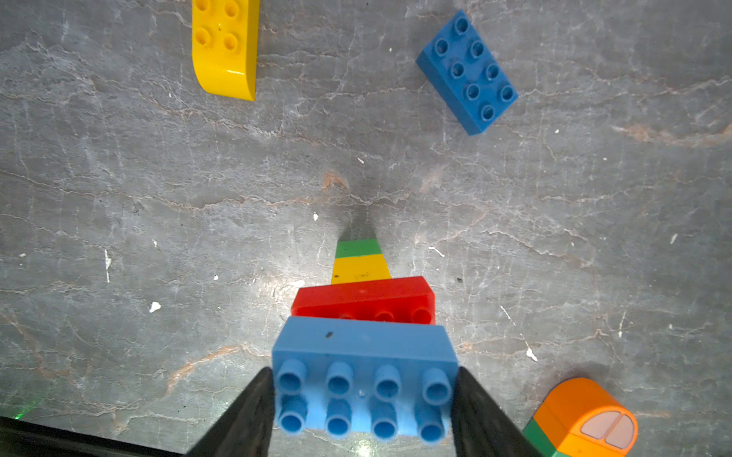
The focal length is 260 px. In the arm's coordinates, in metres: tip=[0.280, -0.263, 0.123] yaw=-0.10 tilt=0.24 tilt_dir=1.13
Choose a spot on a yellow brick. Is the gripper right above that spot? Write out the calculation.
Yellow brick: at (360, 269)
Going straight down, the gripper lands at: (363, 376)
Error right in the picture ≈ 0.003 m
Error up in the picture ≈ 0.015 m
Picture right, in the arm's axes = (cos(yaw), sin(yaw)) = (cos(-0.10), sin(-0.10)) = (0.995, -0.100)
Picture up, in the arm's axes = (-sin(yaw), cos(yaw)) = (0.100, 0.995)
Move = error right · picture right + error up · picture up = 0.003 · (0.995, -0.100) + 0.015 · (0.100, 0.995) = (0.004, 0.015) m
Goal = tip + move = (0.280, -0.263) + (0.004, 0.015) = (0.284, -0.248) m
Distance to move = √(0.004² + 0.015²) = 0.016 m
Lined up (within 0.02 m)? 0.016 < 0.02, so yes
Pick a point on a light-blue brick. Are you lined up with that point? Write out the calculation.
Light-blue brick: at (365, 344)
Going straight down, the gripper lands at: (363, 376)
Error right in the picture ≈ 0.000 m
Error up in the picture ≈ 0.015 m
Picture right, in the arm's axes = (cos(yaw), sin(yaw)) = (cos(-0.10), sin(-0.10)) = (0.995, -0.100)
Picture up, in the arm's axes = (-sin(yaw), cos(yaw)) = (0.100, 0.995)
Move = error right · picture right + error up · picture up = 0.000 · (0.995, -0.100) + 0.015 · (0.100, 0.995) = (0.002, 0.015) m
Goal = tip + move = (0.280, -0.263) + (0.002, 0.015) = (0.282, -0.248) m
Distance to move = √(0.002² + 0.015²) = 0.015 m
Lined up (within 0.02 m)? 0.015 < 0.02, so yes
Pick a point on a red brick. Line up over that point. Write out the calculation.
Red brick: at (365, 296)
Going straight down, the gripper lands at: (363, 376)
Error right in the picture ≈ 0.002 m
Error up in the picture ≈ 0.017 m
Picture right, in the arm's axes = (cos(yaw), sin(yaw)) = (cos(-0.10), sin(-0.10)) = (0.995, -0.100)
Picture up, in the arm's axes = (-sin(yaw), cos(yaw)) = (0.100, 0.995)
Move = error right · picture right + error up · picture up = 0.002 · (0.995, -0.100) + 0.017 · (0.100, 0.995) = (0.004, 0.017) m
Goal = tip + move = (0.280, -0.263) + (0.004, 0.017) = (0.284, -0.246) m
Distance to move = √(0.004² + 0.017²) = 0.017 m
Lined up before moving (within 0.02 m)? 0.017 < 0.02, so yes
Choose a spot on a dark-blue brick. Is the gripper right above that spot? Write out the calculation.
Dark-blue brick: at (467, 71)
Going straight down, the gripper lands at: (363, 376)
Error right in the picture ≈ 0.076 m
Error up in the picture ≈ 0.126 m
Picture right, in the arm's axes = (cos(yaw), sin(yaw)) = (cos(-0.10), sin(-0.10)) = (0.995, -0.100)
Picture up, in the arm's axes = (-sin(yaw), cos(yaw)) = (0.100, 0.995)
Move = error right · picture right + error up · picture up = 0.076 · (0.995, -0.100) + 0.126 · (0.100, 0.995) = (0.088, 0.118) m
Goal = tip + move = (0.280, -0.263) + (0.088, 0.118) = (0.368, -0.145) m
Distance to move = √(0.088² + 0.118²) = 0.147 m
Lined up (within 0.02 m)? 0.147 ≥ 0.02, so no
